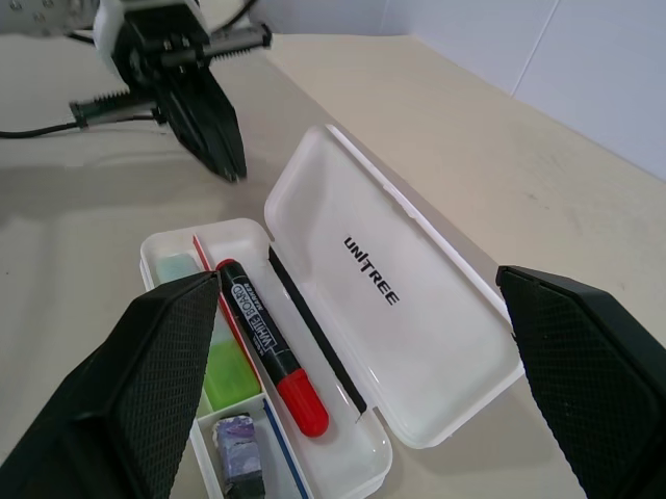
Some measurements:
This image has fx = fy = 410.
[request] I need the width of the red marker at <269, 348>. Measure in cm.
[reply] 1.6 centimetres
[request] Next, the distance between the pencil case at <343, 343> and the beige table at <541, 157>. Measure in cm.
[reply] 40.3 centimetres
[request] Using depth, how far is the red marker at <269, 348> from the lime-green marker at <231, 372>? Measure in cm.
[reply] 2.6 centimetres
[request] In terms of depth, which comes first from the camera: the beige table at <541, 157> or the pencil case at <343, 343>?
[reply] the pencil case
